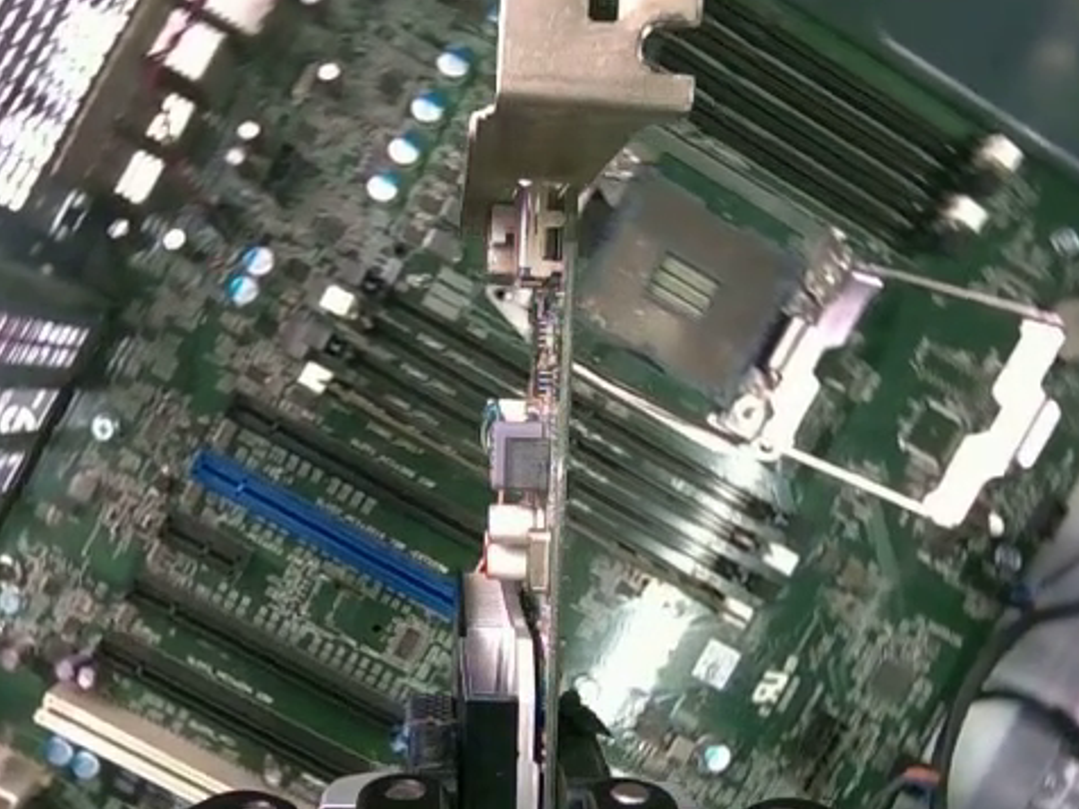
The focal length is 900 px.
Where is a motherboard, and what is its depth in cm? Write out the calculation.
Location: (211, 606)
Endpoints: (131, 264), (982, 636)
Span in pixels = sqrt((982 - 131)^2 + (636 - 264)^2) = 929 px
True span ≈ 28.8 cm
Distance from the camera = focal length * true span / span in pixels = 900 * 28.8 / 929 = 27.9 cm
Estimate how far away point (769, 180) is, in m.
0.269
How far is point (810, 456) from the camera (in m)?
0.274
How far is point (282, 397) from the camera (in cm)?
26.5
